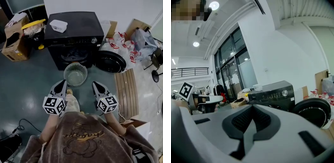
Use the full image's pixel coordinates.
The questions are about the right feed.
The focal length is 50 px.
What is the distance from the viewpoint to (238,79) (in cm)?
233.7

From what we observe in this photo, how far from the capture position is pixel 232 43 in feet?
7.460

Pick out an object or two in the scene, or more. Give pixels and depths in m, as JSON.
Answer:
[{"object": "machine", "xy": [274, 94], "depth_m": 0.496}]

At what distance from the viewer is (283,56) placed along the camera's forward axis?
3.447 ft

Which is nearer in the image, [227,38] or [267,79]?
[267,79]

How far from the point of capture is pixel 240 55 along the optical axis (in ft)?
7.166

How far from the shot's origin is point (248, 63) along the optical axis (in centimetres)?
198.3

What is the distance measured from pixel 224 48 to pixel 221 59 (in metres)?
0.818

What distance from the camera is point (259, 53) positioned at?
1346 mm

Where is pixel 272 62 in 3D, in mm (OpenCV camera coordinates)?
(545, -535, 1223)

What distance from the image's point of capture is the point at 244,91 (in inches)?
70.24

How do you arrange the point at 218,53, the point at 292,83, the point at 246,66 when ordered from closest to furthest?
the point at 292,83
the point at 246,66
the point at 218,53

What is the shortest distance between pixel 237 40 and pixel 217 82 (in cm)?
347.8

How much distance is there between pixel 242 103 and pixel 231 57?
2.324 metres

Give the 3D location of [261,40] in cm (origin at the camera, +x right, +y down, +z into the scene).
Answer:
(28.9, -131.0, 122.6)

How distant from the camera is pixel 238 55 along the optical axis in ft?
7.195

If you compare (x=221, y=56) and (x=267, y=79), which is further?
(x=221, y=56)

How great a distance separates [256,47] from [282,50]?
2.623 ft
